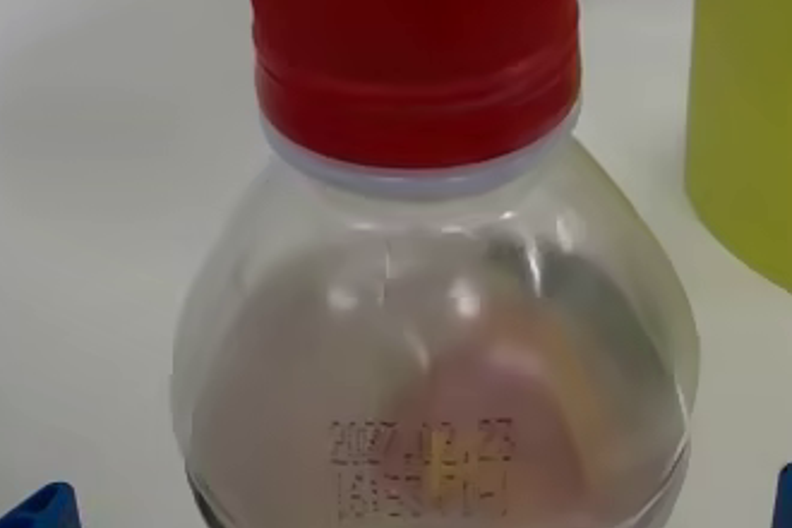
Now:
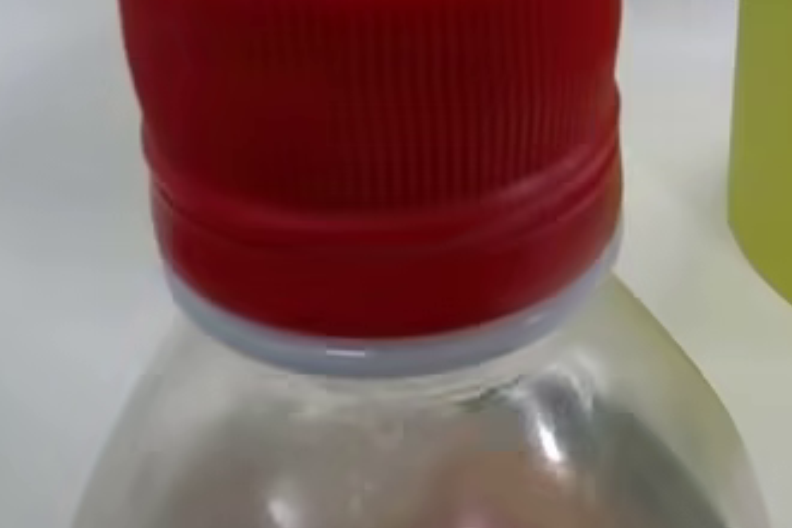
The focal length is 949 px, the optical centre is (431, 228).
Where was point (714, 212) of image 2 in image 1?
[673, 177]
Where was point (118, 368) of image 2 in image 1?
[128, 302]
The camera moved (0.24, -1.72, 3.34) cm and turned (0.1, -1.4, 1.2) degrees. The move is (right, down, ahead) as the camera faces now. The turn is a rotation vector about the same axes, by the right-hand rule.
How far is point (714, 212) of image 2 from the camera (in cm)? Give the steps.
In image 1: (673, 177)
Lens distortion: small
Corrected for the turn = (673, 177) rotated by (-0.1, 1.4, -1.2) degrees = (697, 173)
Disparity in y = 173 - 212 = -39 px
Pixels from centre = 173 - 228 = -55 px
Depth = (focal length · move down - pixels from centre · move ahead) / disparity = (949 · (-1.72) - (-55) · 3.34) / (-39) = (-1632.28 - (-183.7)) / (-39) = -1448.58 / (-39) = 37.1 cm
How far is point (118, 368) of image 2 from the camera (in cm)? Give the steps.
In image 1: (128, 302)
Lens distortion: small
Corrected for the turn = (128, 302) rotated by (-0.1, 1.4, -1.2) degrees = (155, 309)
Disparity in y = 309 - 368 = -59 px
Pixels from centre = 309 - 228 = 81 px
Depth = (focal length · move down - pixels from centre · move ahead) / disparity = (949 · (-1.72) - 81 · 3.34) / (-59) = (-1632.28 - 270.54) / (-59) = -1902.82 / (-59) = 32.3 cm
